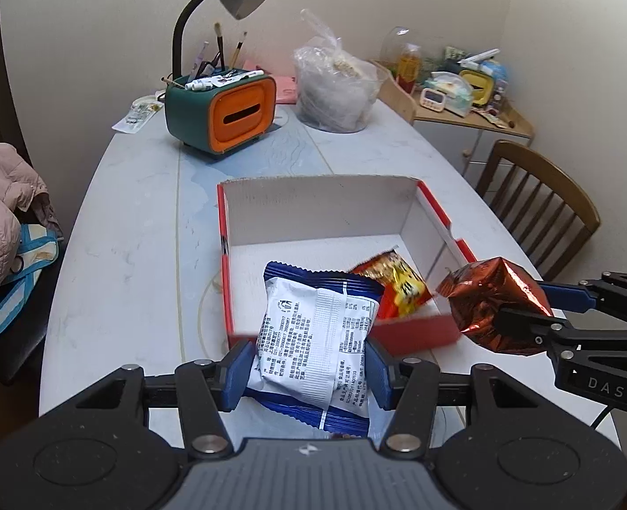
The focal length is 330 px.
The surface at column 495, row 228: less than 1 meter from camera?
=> Yes.
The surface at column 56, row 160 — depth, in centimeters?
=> ~89.9 centimeters.
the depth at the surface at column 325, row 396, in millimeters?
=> ~130 millimeters.
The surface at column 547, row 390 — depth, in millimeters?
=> ~350 millimeters.
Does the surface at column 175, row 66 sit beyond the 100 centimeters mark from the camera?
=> No.
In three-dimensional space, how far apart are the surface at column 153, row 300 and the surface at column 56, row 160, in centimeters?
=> ~98.6 centimeters.
